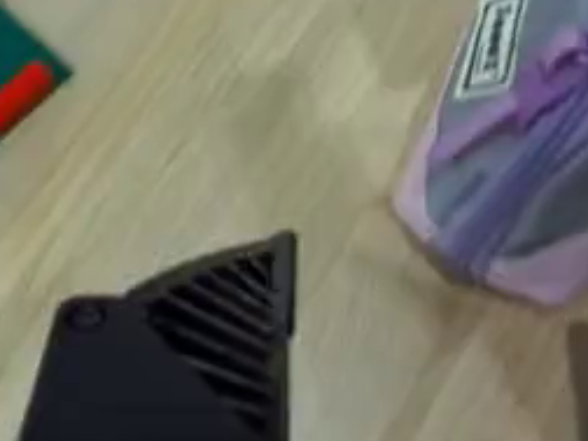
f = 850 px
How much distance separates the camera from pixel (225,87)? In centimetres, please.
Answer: 33.2 centimetres
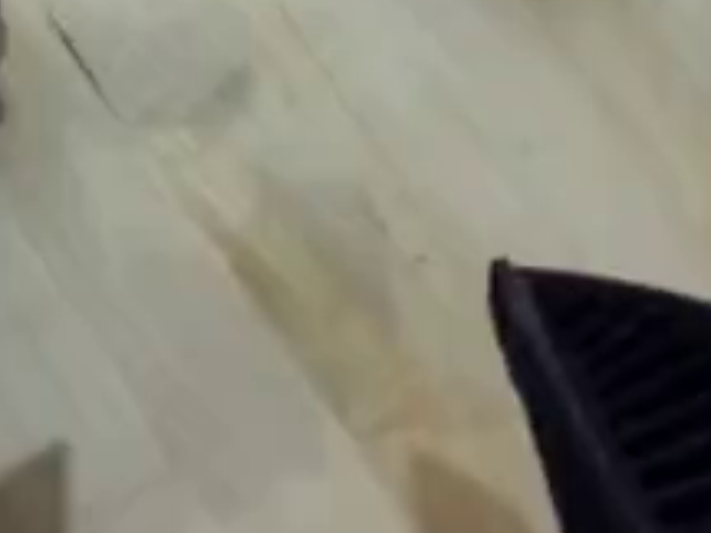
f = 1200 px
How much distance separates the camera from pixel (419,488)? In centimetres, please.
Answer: 35.8 centimetres
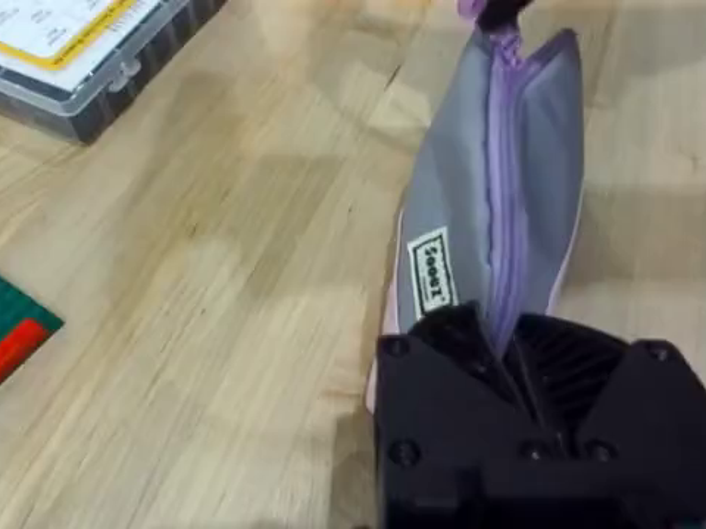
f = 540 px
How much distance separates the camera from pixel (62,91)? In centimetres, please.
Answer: 29.4 centimetres
